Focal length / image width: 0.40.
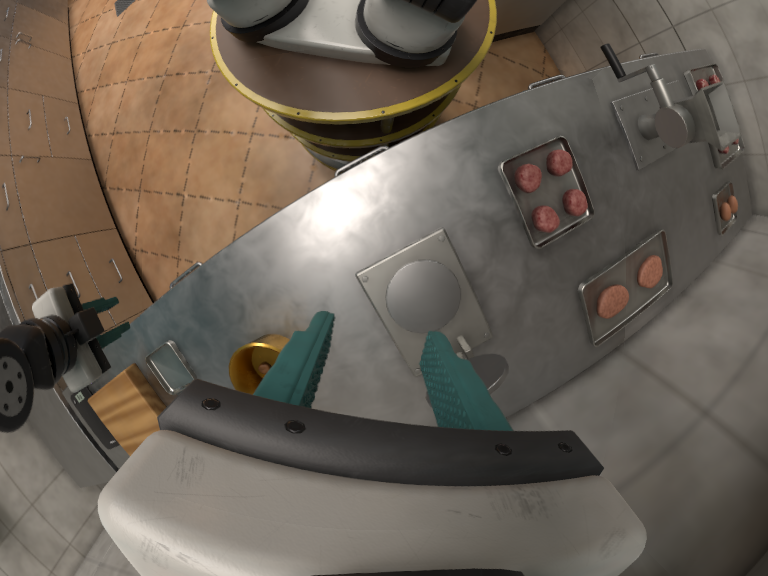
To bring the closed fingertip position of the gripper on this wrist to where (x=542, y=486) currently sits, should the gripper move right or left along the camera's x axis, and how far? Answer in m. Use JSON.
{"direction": "right", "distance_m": 0.038}

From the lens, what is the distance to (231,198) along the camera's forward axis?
1.333m

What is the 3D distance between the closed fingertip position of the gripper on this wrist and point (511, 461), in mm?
127

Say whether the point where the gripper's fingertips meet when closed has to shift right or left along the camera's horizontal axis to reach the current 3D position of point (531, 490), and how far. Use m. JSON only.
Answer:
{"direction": "right", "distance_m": 0.035}

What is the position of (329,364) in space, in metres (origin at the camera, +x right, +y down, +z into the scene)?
(-0.104, 0.146, 0.570)

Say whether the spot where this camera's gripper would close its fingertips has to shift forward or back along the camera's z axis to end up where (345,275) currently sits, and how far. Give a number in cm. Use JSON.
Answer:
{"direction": "forward", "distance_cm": 34.5}

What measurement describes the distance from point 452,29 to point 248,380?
2.230 feet

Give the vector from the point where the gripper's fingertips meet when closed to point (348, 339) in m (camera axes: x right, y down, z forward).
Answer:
(-0.062, 0.063, 0.375)

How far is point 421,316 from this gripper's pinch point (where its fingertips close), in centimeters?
34.8

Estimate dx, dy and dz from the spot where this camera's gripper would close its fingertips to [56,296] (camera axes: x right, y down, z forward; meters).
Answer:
(-0.342, -0.022, 0.010)

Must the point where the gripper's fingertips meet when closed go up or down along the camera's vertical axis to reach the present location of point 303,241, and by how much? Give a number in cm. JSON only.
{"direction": "up", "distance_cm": 11.1}

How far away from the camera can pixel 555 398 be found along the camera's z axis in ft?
1.934

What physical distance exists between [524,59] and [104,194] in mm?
2508

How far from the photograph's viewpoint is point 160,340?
55.2cm

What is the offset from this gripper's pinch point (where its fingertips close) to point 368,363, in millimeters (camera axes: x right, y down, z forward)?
(-26, 111, 389)

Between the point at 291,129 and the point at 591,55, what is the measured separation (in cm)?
140.2

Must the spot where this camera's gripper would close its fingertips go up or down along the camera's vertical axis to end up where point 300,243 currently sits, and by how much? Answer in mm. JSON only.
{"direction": "up", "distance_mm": 108}

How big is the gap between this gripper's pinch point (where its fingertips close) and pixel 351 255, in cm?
35.2

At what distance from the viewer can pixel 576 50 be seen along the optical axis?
0.974 m

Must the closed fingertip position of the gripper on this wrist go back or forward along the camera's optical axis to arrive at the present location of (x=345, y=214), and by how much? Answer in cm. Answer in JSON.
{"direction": "forward", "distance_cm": 31.9}
